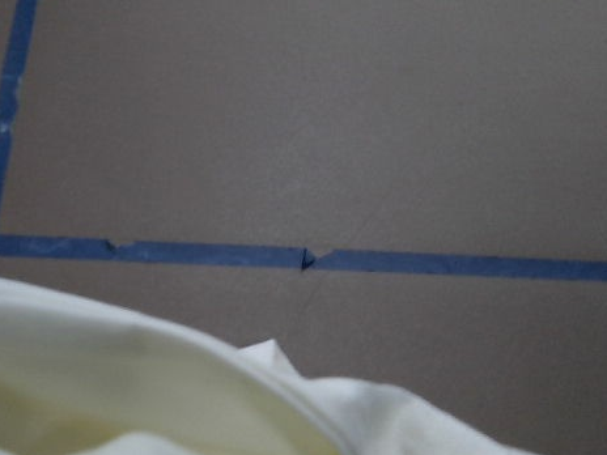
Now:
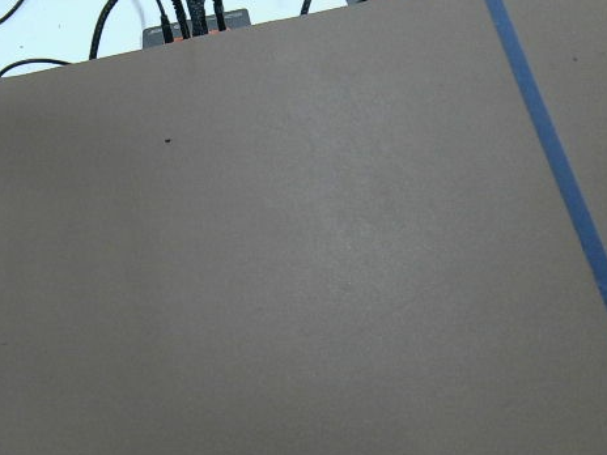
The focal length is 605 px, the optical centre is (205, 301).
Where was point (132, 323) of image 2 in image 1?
out of view
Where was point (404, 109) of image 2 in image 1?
out of view
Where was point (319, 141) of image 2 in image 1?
out of view
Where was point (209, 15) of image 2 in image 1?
out of view
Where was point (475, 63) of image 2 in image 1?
out of view
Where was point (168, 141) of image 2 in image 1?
out of view
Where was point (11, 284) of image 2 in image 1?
out of view
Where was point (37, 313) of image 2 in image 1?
out of view
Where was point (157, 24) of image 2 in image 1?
out of view
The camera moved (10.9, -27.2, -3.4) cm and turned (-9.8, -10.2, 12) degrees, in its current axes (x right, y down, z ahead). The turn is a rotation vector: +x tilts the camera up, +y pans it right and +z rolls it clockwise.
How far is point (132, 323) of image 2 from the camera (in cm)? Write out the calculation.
Same point in image 1: out of view, so can't triangulate
Estimated depth: about 33.5 cm
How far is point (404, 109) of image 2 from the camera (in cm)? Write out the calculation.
Same point in image 1: out of view, so can't triangulate
Estimated depth: about 36.2 cm
